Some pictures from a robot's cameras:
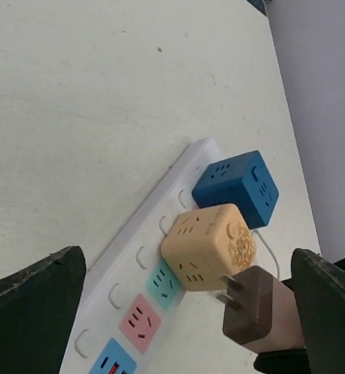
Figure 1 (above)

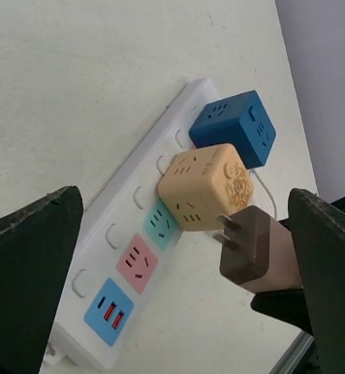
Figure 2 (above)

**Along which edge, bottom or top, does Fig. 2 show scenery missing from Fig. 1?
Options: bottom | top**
bottom

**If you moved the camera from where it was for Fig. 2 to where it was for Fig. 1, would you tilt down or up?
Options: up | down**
up

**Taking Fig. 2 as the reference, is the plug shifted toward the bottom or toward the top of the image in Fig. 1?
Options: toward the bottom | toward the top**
toward the bottom

